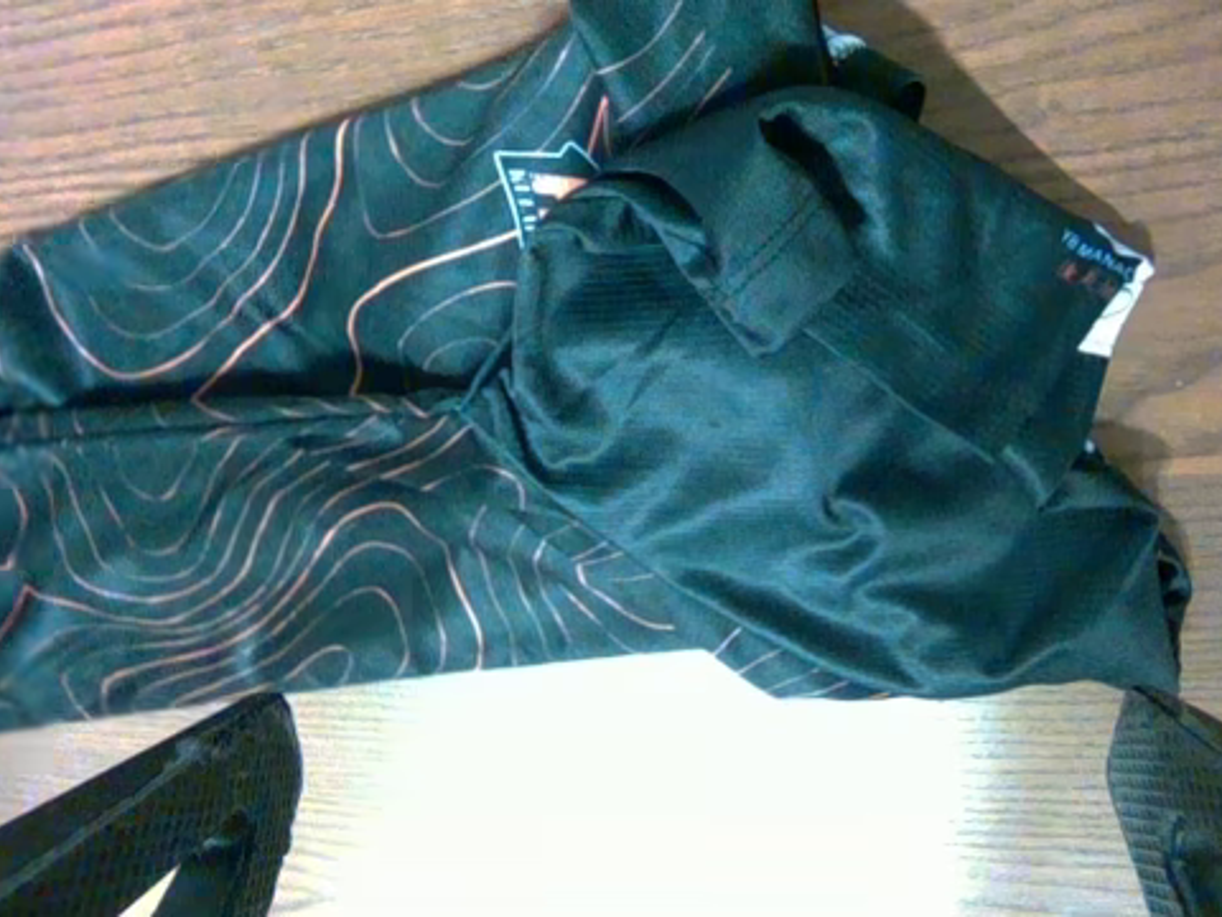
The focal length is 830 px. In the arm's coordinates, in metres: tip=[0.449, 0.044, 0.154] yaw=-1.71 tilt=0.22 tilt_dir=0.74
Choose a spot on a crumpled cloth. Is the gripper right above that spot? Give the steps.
Crumpled cloth: pixel (808, 434)
Spot straight below the gripper: (785, 453)
Error right in the image ~ 0.006 m
Error up in the image ~ 0.006 m
Image right, in the arm's axes = (cos(yaw), sin(yaw)) = (cos(-1.71), sin(-1.71)) = (-0.139, -0.990)
Image up, in the arm's axes = (-sin(yaw), cos(yaw)) = (0.990, -0.139)
Move = error right * image right + error up * image up = 0.006 * (-0.139, -0.990) + 0.006 * (0.990, -0.139) = (0.005, -0.007) m
New position = tip + move = (0.449, 0.044) + (0.005, -0.007) = (0.454, 0.037) m
Length of the move = sqrt(0.005**2 + (-0.007)**2) = 0.009 m
Lined up (within 0.02 m)? 0.009 < 0.02, so yes
